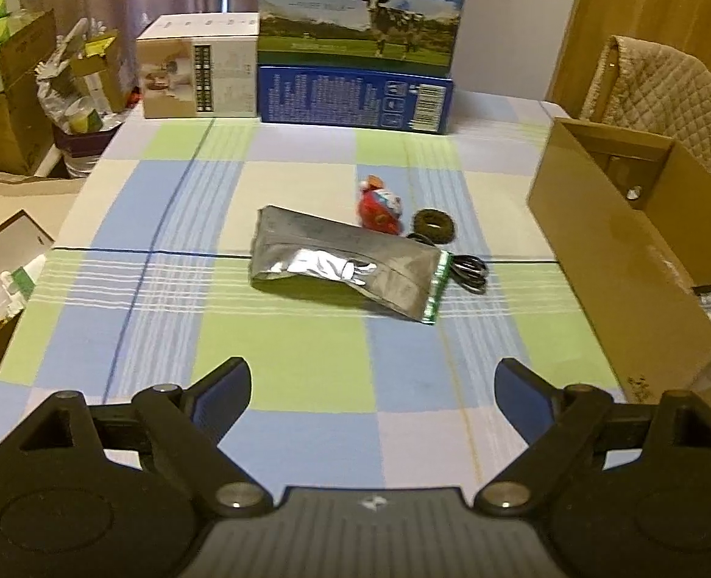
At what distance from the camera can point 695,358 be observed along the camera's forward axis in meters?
0.269

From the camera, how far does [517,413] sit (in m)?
0.119

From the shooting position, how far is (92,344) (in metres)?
0.354

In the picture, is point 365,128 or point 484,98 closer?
point 365,128

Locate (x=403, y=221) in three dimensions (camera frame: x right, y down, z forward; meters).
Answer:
(0.053, -0.076, 0.502)

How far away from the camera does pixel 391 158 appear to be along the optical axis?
0.589m

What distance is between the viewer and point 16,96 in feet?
2.732

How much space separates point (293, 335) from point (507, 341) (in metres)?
0.192

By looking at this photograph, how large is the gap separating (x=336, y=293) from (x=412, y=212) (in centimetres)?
15.4

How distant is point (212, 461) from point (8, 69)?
1217 mm

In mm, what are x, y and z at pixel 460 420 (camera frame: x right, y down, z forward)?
(81, 104, 342)

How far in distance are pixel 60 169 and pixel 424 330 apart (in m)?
1.207

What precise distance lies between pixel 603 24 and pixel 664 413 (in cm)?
89.3

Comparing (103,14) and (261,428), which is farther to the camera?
(103,14)

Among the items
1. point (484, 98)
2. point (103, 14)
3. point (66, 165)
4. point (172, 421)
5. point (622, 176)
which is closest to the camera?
point (172, 421)

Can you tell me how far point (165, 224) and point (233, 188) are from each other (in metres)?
0.094

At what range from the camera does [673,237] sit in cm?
51.0

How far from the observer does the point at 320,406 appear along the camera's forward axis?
34.3cm

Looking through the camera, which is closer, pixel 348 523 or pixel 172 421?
pixel 348 523

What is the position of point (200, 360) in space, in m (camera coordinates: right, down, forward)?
(-0.128, 0.060, 0.360)

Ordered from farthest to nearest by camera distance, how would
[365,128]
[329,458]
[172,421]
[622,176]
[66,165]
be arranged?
[66,165] > [365,128] > [622,176] > [329,458] > [172,421]

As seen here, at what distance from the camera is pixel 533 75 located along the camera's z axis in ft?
2.832

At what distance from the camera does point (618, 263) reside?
14.38 inches
